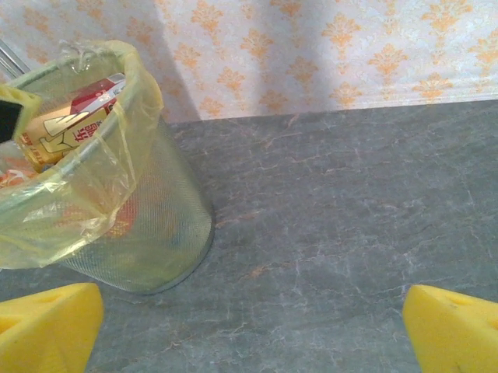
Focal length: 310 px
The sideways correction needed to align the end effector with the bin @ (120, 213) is 140 millimetres to the left.
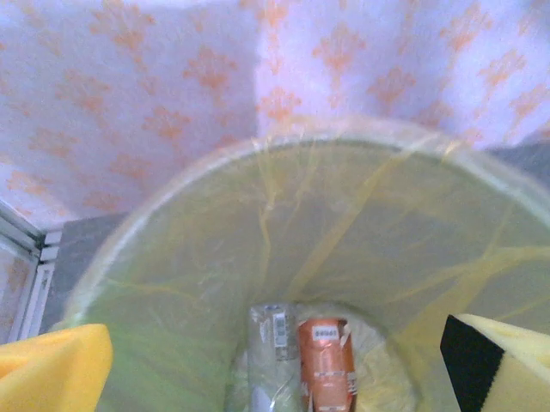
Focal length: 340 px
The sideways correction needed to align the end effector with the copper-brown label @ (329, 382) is 55 millimetres to the right.
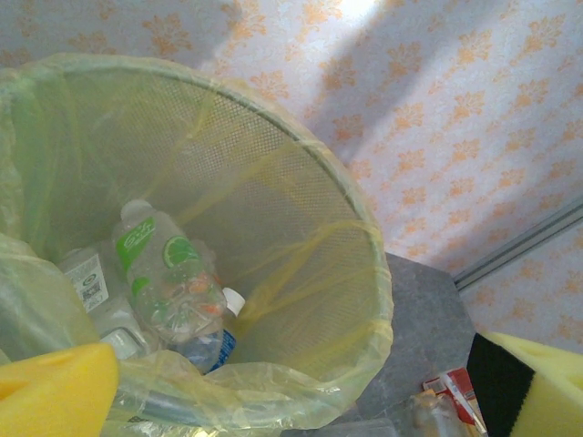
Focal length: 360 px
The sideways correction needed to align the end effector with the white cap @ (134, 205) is 158 millimetres to the left.
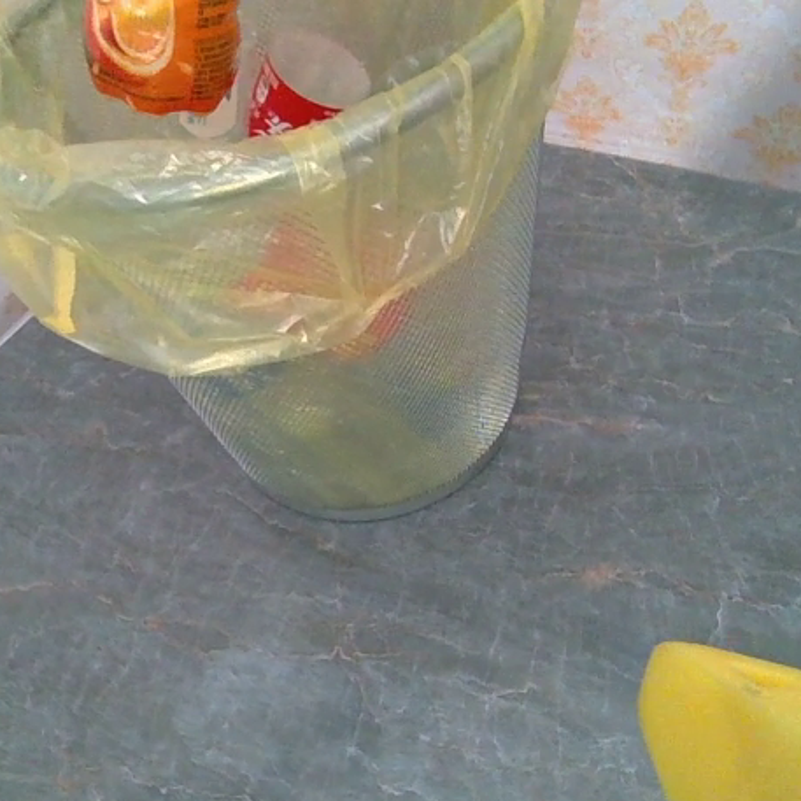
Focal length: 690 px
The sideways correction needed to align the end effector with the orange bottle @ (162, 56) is 53 millimetres to the left.
